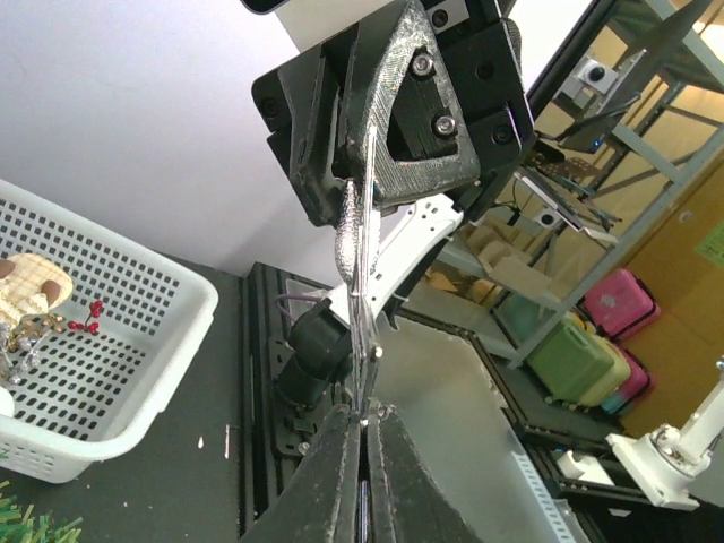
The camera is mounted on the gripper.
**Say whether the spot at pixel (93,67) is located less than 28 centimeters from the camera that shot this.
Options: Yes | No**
No

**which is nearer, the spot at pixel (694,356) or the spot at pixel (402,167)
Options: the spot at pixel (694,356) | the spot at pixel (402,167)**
the spot at pixel (402,167)

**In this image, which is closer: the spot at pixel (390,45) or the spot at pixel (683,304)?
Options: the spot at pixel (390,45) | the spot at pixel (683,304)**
the spot at pixel (390,45)

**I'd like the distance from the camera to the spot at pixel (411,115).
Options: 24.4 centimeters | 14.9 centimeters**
14.9 centimeters

